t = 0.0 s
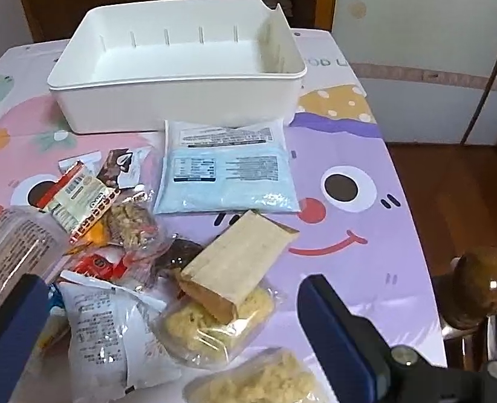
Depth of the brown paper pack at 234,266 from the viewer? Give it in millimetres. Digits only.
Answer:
305
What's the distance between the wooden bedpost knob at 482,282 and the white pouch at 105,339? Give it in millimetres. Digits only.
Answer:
506
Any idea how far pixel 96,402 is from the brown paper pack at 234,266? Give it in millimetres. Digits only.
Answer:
156
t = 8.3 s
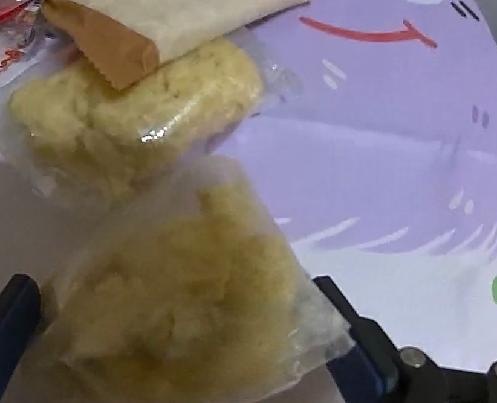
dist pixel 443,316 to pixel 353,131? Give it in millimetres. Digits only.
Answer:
85
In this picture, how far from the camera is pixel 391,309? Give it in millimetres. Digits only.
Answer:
127
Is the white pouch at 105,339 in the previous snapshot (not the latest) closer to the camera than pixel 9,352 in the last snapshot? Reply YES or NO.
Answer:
NO
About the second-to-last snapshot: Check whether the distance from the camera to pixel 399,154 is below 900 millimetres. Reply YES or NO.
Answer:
NO
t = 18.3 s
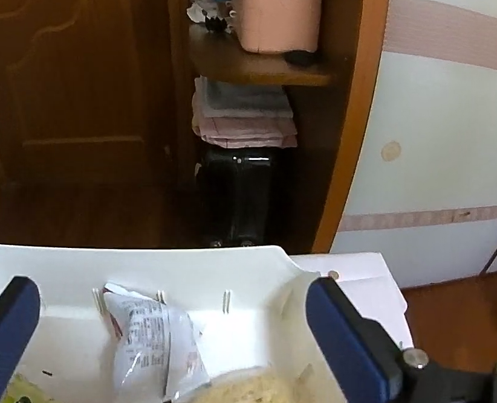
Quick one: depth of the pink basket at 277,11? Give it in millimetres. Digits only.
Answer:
702
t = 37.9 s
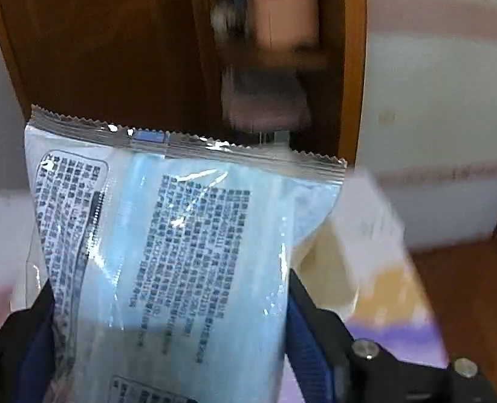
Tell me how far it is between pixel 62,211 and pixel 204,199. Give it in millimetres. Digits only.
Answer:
44
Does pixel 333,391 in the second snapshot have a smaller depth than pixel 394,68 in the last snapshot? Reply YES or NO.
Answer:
YES
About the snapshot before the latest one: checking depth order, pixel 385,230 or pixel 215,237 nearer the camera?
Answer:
pixel 385,230
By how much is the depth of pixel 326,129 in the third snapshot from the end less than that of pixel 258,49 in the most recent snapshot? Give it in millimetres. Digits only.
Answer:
803
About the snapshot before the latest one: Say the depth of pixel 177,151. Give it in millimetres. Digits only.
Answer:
1436
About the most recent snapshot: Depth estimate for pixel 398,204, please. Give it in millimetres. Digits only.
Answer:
1144
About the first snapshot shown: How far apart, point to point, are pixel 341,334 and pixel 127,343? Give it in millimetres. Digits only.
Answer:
204
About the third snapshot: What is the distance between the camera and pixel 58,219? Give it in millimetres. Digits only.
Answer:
1305
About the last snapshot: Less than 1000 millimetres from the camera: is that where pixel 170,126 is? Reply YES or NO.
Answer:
NO
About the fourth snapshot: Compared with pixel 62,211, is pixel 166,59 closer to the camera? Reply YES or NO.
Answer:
NO
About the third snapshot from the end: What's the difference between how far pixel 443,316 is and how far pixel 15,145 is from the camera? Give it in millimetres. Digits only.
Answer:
25
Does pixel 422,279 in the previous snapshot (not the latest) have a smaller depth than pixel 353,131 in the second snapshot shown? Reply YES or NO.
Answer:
NO
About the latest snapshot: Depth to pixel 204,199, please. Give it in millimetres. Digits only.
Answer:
112
